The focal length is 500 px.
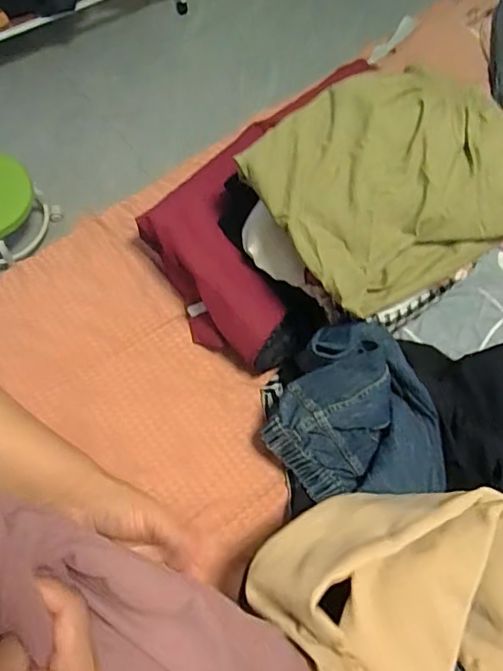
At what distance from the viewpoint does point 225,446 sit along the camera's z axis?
2.565ft

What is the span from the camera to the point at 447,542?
581mm

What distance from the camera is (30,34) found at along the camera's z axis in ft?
5.14

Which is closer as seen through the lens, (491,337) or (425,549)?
(425,549)

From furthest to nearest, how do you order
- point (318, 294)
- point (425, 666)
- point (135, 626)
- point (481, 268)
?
point (481, 268) > point (318, 294) > point (425, 666) > point (135, 626)

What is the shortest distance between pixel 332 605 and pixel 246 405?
31.5 cm

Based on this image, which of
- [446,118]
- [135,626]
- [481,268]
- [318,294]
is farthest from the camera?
[481,268]

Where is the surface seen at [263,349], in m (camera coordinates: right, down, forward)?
(0.015, 0.019, 0.761)

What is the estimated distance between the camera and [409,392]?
725 millimetres

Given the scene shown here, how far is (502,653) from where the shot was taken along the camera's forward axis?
1.980ft

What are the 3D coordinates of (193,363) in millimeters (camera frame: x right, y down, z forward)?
(-98, 42, 821)

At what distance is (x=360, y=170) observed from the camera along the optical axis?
611 millimetres

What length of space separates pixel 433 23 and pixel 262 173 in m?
0.60

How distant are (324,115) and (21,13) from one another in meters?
1.48

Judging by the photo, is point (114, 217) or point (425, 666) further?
point (114, 217)

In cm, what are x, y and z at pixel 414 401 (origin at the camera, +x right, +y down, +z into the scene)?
(22.2, 8.8, 73.0)

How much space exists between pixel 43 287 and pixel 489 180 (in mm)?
677

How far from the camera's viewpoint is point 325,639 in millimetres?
515

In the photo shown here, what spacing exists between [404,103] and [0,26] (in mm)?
1564

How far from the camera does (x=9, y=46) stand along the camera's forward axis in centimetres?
158.7

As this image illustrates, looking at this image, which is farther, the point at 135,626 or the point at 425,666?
the point at 425,666

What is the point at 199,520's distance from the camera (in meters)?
0.74

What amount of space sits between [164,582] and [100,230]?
666 millimetres
